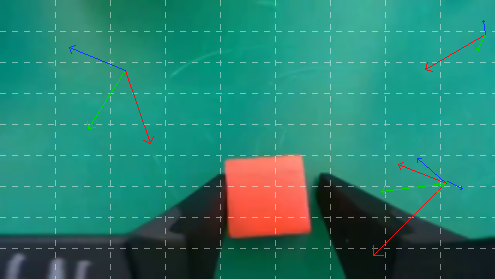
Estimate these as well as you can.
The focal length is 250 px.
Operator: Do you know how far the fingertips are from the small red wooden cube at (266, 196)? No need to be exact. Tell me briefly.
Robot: 2 centimetres in a straight line.
